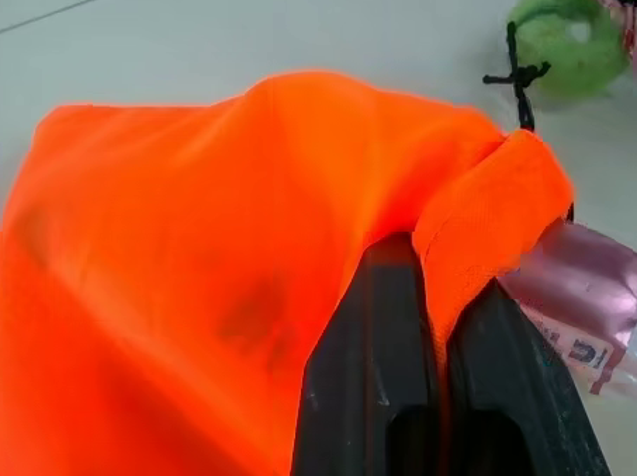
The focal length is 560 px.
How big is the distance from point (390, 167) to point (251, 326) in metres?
0.049

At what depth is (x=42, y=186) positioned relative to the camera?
15.2cm

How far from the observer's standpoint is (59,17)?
0.250m

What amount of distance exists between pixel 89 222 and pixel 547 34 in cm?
17.9

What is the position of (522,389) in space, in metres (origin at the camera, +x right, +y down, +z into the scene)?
(0.023, 0.017, 0.061)

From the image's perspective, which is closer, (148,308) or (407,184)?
(407,184)

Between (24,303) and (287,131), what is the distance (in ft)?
0.254

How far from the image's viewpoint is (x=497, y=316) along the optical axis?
6.7cm

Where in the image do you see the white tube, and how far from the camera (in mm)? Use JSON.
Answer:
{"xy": [601, 309], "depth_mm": 98}

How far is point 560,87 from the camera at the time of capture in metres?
0.216

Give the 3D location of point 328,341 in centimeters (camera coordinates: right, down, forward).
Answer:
(0.1, 1.3, 6.8)

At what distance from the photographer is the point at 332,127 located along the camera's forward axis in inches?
4.47

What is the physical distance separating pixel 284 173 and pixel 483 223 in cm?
5.7

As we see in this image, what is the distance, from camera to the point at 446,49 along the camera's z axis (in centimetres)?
24.4

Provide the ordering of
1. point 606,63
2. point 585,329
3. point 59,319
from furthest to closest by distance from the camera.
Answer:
point 606,63 > point 59,319 > point 585,329

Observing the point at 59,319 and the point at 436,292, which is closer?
the point at 436,292

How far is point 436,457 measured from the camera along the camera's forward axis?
0.065 meters

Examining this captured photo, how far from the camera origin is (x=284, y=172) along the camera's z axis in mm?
124
